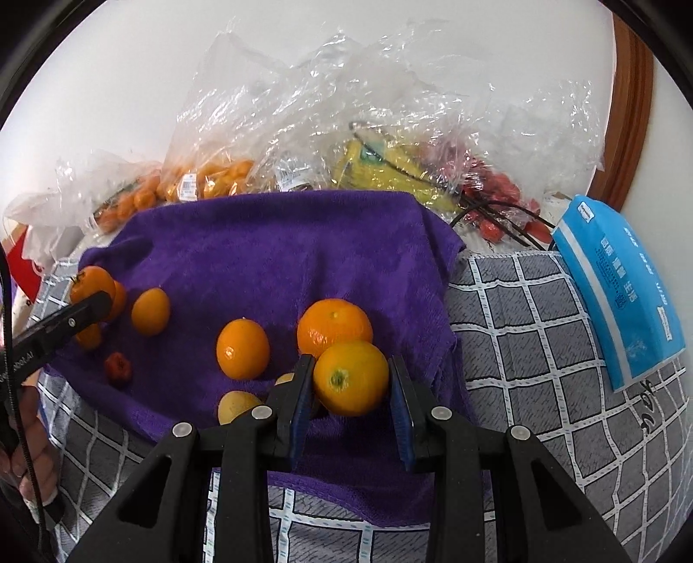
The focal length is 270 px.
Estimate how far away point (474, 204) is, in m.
0.22
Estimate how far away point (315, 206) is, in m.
0.22
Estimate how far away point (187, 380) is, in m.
0.14
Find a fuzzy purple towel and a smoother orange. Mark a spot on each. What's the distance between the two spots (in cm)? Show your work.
Fuzzy purple towel: pixel (260, 259), depth ≈ 21.5 cm
Smoother orange: pixel (330, 321), depth ≈ 13.3 cm
Gap in the image plane ≈ 7.9 cm
Depth gap = 21.5 − 13.3 = 8.2 cm
Distance = √(gap in the image plane² + depth gap²) = √(7.9² + 8.2²) = 11.4 cm
